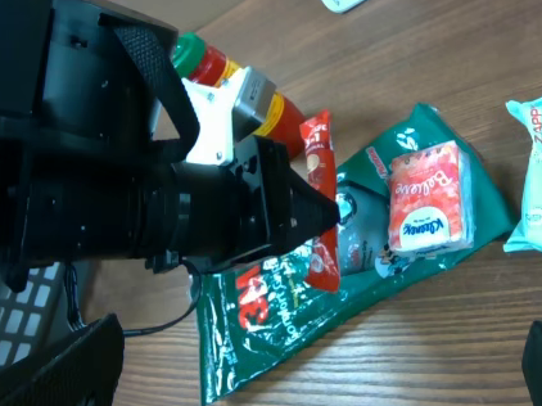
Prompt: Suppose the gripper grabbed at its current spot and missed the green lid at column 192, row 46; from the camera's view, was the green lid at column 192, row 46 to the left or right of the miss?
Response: left

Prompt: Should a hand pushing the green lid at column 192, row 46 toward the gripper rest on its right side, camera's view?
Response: no

